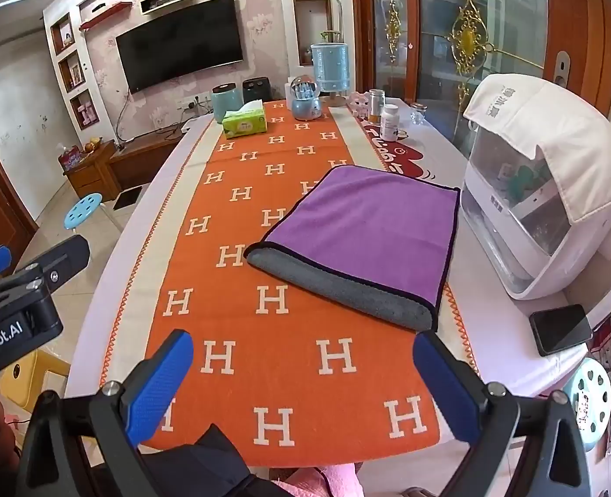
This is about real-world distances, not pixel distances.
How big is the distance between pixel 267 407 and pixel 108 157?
2.69m

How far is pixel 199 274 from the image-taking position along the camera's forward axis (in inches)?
16.03

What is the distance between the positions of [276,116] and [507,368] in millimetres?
956

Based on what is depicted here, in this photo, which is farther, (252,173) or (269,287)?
(252,173)

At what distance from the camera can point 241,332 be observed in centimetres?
33.5

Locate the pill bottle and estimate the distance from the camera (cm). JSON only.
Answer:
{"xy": [389, 122], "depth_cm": 64.1}

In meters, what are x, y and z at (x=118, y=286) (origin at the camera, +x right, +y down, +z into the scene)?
(-0.343, 0.069, 0.401)

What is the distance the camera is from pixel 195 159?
69.8cm

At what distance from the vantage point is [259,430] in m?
0.25

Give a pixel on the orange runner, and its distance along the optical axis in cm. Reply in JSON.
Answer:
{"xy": [267, 329], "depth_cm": 33.7}

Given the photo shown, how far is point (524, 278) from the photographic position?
0.31m

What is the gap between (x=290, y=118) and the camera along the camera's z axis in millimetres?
845

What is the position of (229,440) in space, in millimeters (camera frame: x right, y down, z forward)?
(-86, 217, 237)

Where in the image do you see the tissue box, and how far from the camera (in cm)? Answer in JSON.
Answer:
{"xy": [244, 122], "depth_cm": 73.6}

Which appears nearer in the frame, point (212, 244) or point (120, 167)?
point (212, 244)

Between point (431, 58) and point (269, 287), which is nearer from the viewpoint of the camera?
point (269, 287)

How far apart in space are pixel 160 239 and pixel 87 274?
1.61m

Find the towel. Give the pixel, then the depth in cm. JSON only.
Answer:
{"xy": [368, 233], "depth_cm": 43.5}

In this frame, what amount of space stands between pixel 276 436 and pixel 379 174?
516mm

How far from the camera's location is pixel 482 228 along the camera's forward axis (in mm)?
411

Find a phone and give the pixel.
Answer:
(561, 328)

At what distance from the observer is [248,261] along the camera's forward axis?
0.41m
